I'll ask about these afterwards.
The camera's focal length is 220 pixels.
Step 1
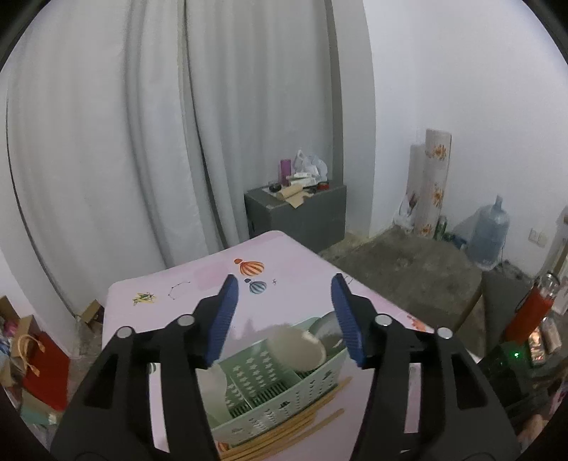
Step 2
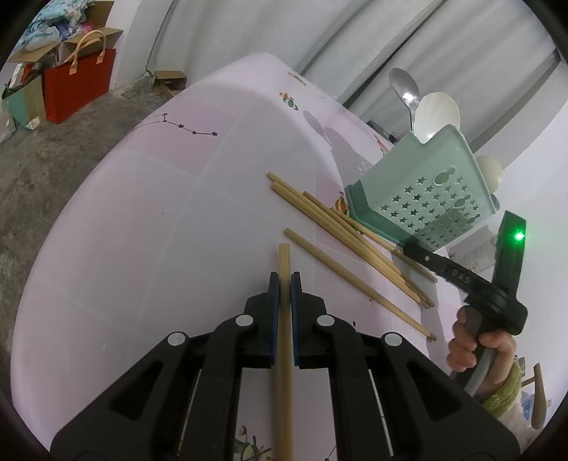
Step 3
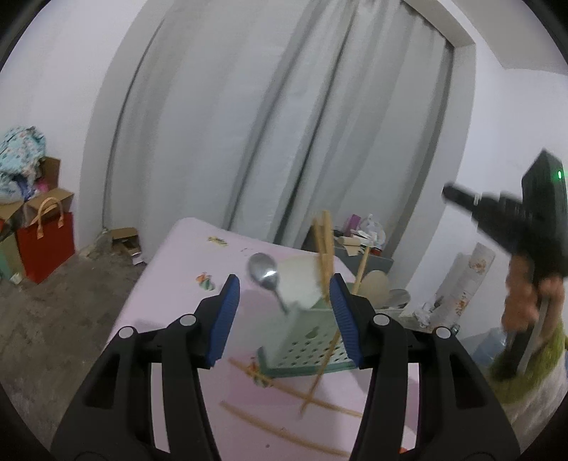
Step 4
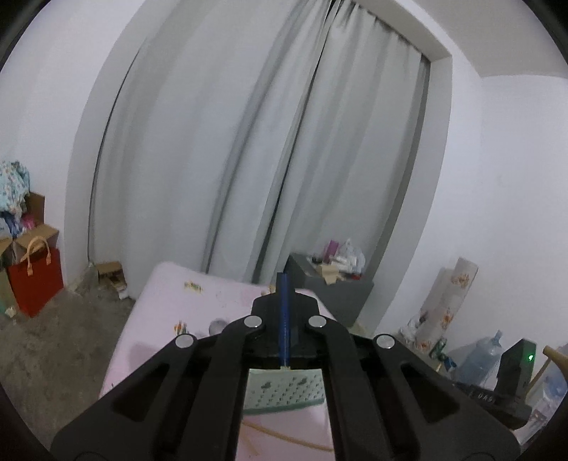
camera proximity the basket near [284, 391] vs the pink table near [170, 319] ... basket
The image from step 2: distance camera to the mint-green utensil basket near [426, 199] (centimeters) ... 19
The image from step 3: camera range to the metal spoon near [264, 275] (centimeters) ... 26
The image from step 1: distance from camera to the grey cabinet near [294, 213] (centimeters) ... 110
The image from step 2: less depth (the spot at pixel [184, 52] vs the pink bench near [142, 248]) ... pink bench near [142, 248]
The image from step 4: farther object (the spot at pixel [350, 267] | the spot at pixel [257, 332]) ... spot at pixel [350, 267]
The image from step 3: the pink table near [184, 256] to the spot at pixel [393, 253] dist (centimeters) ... 149
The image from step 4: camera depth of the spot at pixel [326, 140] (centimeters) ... 121
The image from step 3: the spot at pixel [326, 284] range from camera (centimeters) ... 27
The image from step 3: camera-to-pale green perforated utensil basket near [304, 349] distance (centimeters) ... 24
